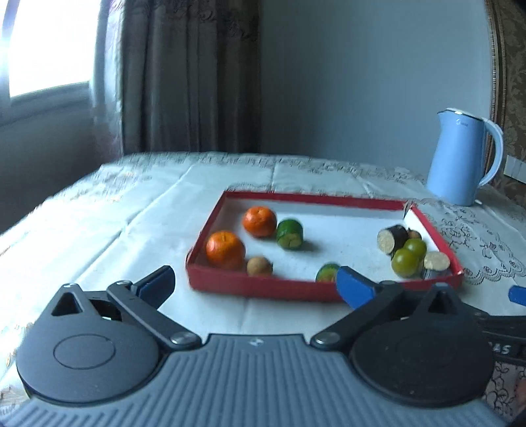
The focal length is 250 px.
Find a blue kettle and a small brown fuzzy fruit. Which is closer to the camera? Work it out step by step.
Blue kettle: at (455, 177), depth ≈ 44.4 cm
Small brown fuzzy fruit: at (258, 266), depth ≈ 24.2 cm
Compare the depths: 24.2 < 44.4
Closer: small brown fuzzy fruit
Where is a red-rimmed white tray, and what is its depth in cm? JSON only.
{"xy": [340, 227], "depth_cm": 35.1}
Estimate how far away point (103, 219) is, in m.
0.350
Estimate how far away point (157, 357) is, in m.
0.050
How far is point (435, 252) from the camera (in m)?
0.238
